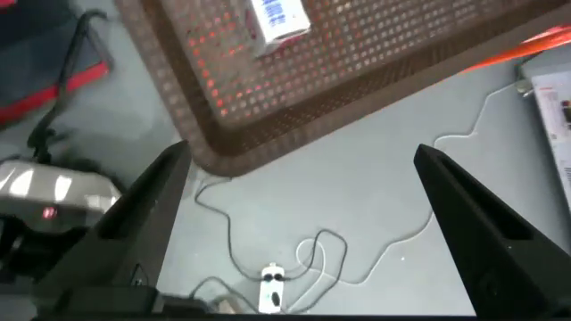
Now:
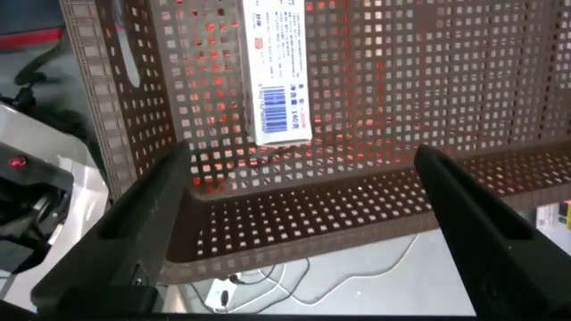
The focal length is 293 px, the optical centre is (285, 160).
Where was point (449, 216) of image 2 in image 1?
on the gripper
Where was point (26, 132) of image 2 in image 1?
[51, 181]
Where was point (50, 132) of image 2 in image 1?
[72, 176]
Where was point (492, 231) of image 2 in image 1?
on the gripper
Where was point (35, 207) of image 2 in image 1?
hidden
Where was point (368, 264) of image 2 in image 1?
[401, 227]
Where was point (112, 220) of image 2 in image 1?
on the gripper
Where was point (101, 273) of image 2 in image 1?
on the gripper
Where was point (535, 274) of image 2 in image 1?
on the gripper
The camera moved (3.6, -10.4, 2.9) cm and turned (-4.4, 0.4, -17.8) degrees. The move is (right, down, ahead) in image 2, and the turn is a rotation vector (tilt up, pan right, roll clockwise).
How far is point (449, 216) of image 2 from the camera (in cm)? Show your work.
In image 1: it moves with the camera, so can't triangulate
Depth ≈ 10.0 cm
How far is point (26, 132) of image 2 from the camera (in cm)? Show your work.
In image 1: (51, 181)
Lens distortion: small
With the camera's turn undone = (51, 181) rotated by (4.4, -0.4, 17.8) degrees = (54, 85)
Parallax in y = 85 − 132 = -47 px
Pixels from centre = 85 − 160 = -75 px
Depth = (focal length × move down − pixels from centre × move ahead) / parallax = (293 × (-10.4) − (-75) × 2.9) / (-47) = (-3047.2 − (-217.5)) / (-47) = -2829.7 / (-47) = 60.2 cm
